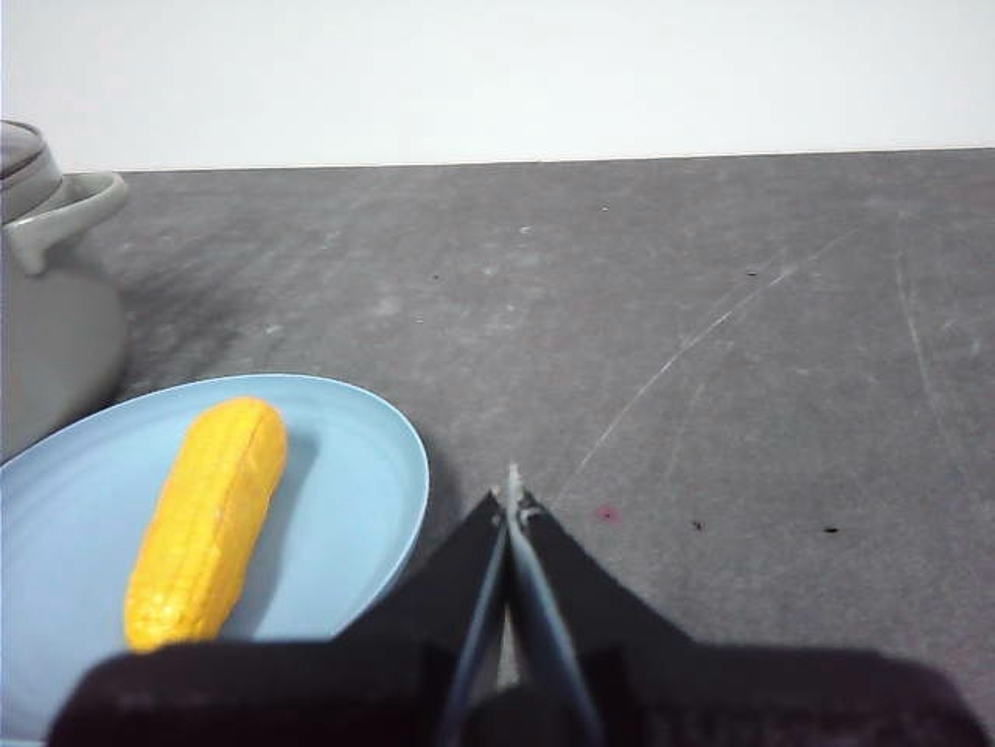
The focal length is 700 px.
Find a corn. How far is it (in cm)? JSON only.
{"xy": [210, 519], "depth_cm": 25.8}
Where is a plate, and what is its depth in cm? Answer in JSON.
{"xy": [350, 515], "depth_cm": 30.4}
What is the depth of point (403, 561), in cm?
25.6
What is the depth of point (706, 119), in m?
0.694
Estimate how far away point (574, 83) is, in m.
0.693
